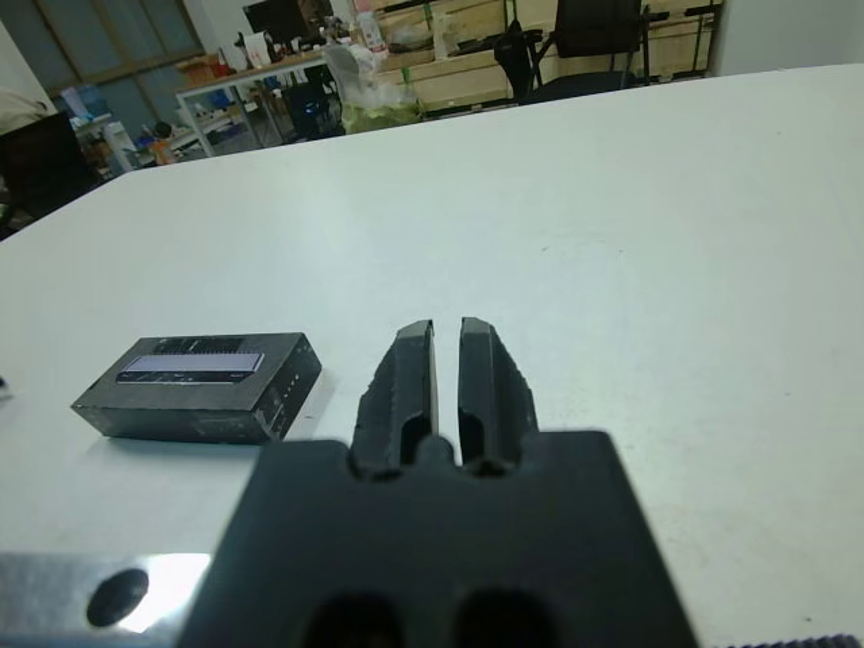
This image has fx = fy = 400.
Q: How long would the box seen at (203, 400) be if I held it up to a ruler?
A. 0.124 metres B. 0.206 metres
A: A. 0.124 metres
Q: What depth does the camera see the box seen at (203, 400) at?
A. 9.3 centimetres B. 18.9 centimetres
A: B. 18.9 centimetres
